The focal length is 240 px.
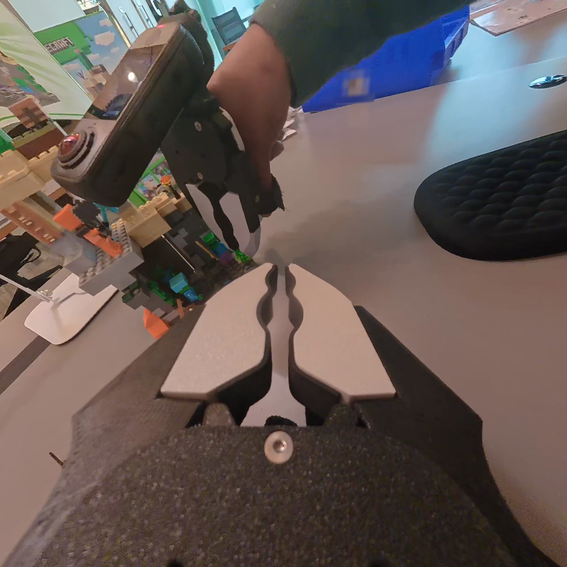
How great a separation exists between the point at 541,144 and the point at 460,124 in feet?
0.42

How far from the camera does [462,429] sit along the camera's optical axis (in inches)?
2.23

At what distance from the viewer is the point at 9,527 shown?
186 millimetres

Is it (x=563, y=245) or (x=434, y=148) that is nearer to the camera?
(x=563, y=245)

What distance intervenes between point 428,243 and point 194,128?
0.21 meters

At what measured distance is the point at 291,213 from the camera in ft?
1.06

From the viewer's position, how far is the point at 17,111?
0.463 feet

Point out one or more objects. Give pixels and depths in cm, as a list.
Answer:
- lego build [128,245]: 19.7 cm
- desk [368,245]: 24.2 cm

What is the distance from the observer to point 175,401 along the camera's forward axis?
0.201ft

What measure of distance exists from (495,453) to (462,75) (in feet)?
1.83

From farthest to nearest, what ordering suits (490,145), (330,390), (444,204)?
1. (490,145)
2. (444,204)
3. (330,390)

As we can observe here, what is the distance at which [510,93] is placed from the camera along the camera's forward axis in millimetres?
320

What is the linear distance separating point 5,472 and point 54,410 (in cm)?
5.4

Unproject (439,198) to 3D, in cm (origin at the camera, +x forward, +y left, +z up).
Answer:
(22.2, -14.6, 7.9)

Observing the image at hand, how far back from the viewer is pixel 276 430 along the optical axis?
0.170 ft

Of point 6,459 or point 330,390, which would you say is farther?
point 6,459

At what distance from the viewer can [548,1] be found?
491 mm

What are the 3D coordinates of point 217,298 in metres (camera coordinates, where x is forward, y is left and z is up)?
(0.097, 0.027, -0.006)
